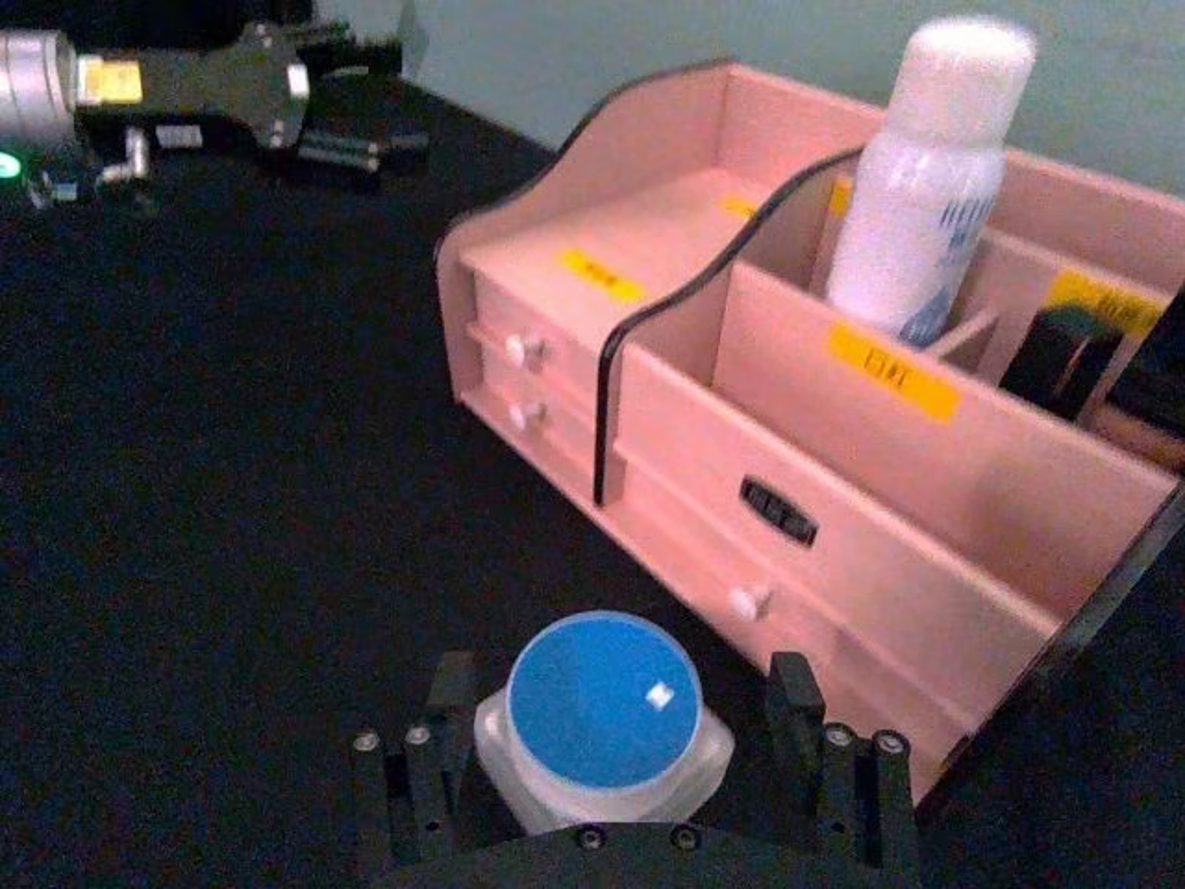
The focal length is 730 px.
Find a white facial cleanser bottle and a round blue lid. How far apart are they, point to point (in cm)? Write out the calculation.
White facial cleanser bottle: at (921, 176), depth ≈ 22.2 cm
Round blue lid: at (606, 719), depth ≈ 19.7 cm
Difference in the image plane ≈ 18.4 cm
Depth difference = 22.2 − 19.7 = 2.5 cm
Distance = √(difference in the image plane² + depth difference²) = √(18.4² + 2.5²) = 18.6 cm
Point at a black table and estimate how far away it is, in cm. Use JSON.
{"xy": [224, 482], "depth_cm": 33.6}
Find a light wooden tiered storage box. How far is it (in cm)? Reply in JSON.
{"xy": [889, 489], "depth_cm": 26.8}
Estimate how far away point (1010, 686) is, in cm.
19.2
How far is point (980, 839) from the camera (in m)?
0.228
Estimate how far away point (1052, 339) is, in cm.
22.5
